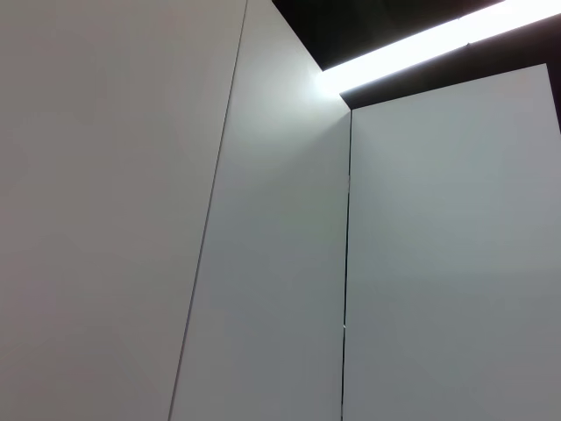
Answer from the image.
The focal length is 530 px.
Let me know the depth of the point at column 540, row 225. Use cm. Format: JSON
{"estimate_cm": 95}
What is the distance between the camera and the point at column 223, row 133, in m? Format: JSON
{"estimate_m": 0.75}
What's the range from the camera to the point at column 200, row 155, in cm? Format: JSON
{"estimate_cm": 69}
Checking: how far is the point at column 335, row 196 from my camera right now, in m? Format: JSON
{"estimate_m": 1.12}
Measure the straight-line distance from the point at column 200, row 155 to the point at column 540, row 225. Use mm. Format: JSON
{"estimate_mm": 627}
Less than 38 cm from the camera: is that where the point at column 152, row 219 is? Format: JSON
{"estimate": false}
